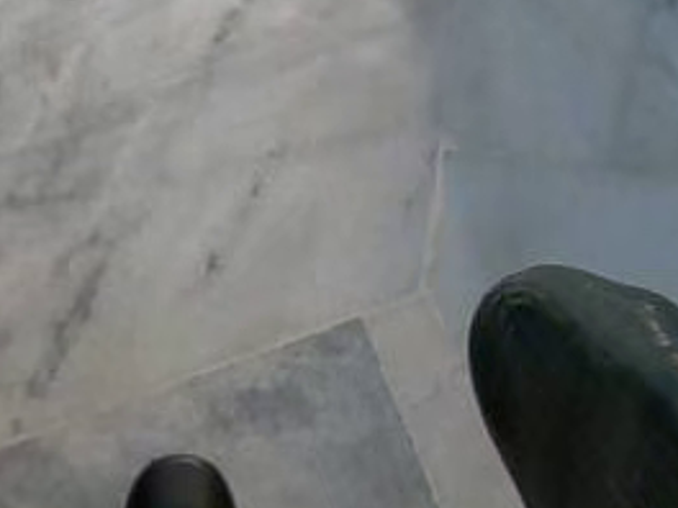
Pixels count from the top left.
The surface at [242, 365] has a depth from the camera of 64.4 cm.
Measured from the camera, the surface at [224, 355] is 64.2 cm away.
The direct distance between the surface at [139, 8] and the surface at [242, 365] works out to 23.5 cm.
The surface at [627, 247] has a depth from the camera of 69.9 cm.
